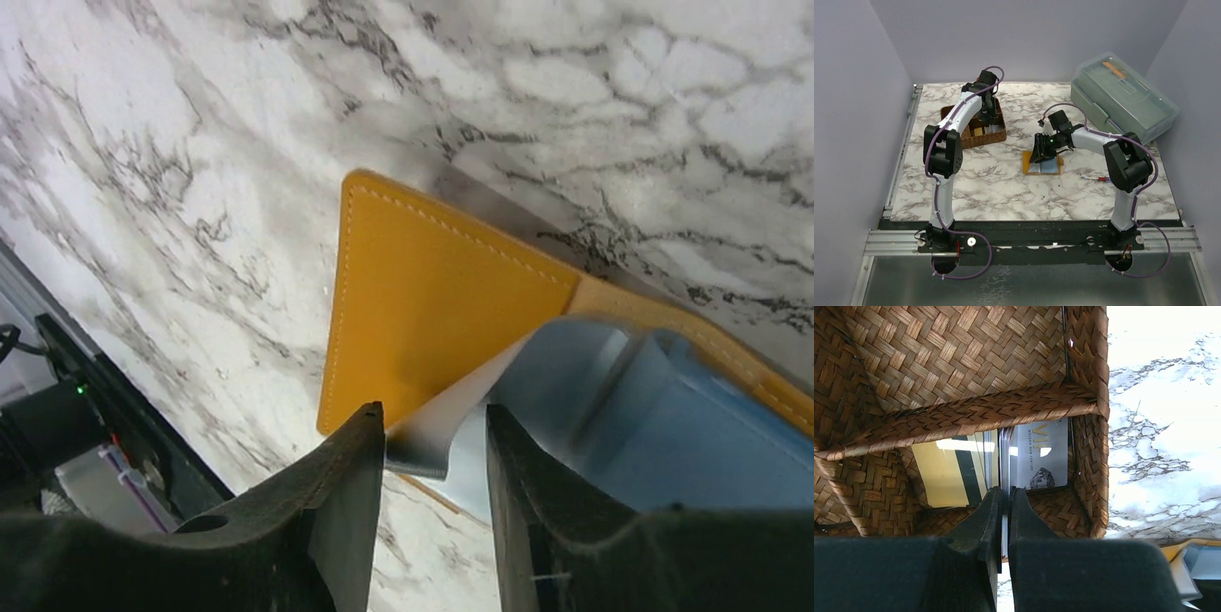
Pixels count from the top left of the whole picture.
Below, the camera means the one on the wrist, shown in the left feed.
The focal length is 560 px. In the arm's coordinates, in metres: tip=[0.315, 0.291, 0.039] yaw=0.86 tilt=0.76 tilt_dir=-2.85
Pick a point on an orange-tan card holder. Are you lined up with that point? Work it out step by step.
Orange-tan card holder: pixel (422, 297)
Spot straight below the gripper: (434, 415)
Error right in the image ≈ -0.003 m
Error up in the image ≈ 0.033 m
Image right, in the arm's axes = (cos(yaw), sin(yaw)) = (cos(0.86), sin(0.86)) = (0.652, 0.758)
Image up, in the arm's axes = (-sin(yaw), cos(yaw)) = (-0.758, 0.652)
Move = error right * image right + error up * image up = -0.003 * (0.652, 0.758) + 0.033 * (-0.758, 0.652) = (-0.027, 0.019) m
Goal = tip + move = (0.315, 0.291) + (-0.027, 0.019) = (0.288, 0.310) m
Distance to move = sqrt((-0.027)^2 + 0.019^2) = 0.033 m
Lined up (within 0.02 m)? 0.033 >= 0.02, so no
